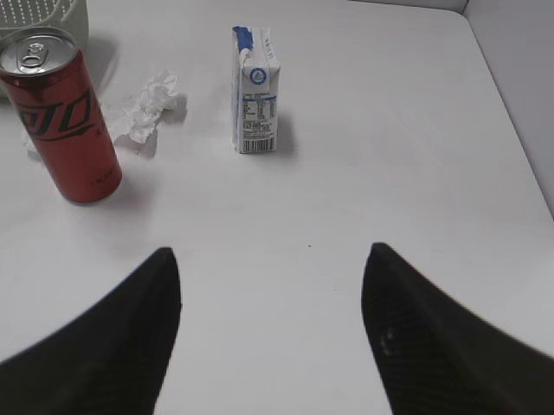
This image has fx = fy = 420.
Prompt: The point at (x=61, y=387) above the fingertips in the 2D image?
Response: no

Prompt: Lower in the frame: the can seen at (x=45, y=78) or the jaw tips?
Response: the jaw tips

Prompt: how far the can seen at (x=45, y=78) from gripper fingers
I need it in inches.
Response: 9.3 inches

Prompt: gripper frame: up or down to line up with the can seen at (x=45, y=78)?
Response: up

